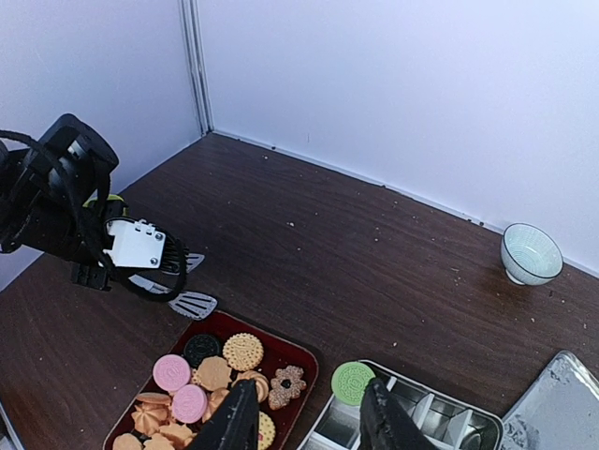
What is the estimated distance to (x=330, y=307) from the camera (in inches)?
15.96

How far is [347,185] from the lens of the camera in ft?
1.96

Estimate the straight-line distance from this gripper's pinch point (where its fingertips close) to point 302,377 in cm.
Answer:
26.4

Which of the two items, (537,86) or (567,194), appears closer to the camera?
(537,86)

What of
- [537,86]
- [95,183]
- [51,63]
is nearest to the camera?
[95,183]

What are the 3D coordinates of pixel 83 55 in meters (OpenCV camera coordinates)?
(-0.414, -0.313, 0.440)

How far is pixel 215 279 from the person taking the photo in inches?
17.16

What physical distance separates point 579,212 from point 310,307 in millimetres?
492

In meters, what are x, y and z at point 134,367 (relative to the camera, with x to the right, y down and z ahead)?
(-0.212, 0.180, 0.330)

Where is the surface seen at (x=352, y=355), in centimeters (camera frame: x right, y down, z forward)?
(5.7, 15.8, 35.3)

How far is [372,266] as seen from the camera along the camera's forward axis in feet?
1.49

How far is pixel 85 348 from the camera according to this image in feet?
1.11

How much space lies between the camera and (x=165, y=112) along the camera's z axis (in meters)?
0.67

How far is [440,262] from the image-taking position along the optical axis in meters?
0.46

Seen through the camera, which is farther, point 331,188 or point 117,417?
point 331,188

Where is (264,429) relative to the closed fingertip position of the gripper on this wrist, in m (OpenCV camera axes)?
(-0.043, 0.159, 0.186)

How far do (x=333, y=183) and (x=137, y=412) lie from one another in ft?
1.63

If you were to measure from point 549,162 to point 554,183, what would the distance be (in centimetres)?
3.9

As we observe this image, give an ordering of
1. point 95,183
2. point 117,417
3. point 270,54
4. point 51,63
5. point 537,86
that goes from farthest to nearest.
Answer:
point 270,54 > point 51,63 > point 537,86 > point 117,417 > point 95,183

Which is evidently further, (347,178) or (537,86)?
(347,178)

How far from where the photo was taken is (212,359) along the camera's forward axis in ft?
1.05

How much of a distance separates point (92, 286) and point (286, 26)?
53.4 cm

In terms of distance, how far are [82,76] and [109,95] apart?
0.252 ft

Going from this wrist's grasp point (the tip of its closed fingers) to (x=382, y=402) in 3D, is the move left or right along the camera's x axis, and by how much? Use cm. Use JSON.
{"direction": "right", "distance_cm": 1.9}

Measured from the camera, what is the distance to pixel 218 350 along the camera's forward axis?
342 mm

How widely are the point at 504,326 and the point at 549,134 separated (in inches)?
11.92

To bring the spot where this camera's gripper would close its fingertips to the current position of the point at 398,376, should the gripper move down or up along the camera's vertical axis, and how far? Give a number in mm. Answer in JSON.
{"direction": "down", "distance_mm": 97}
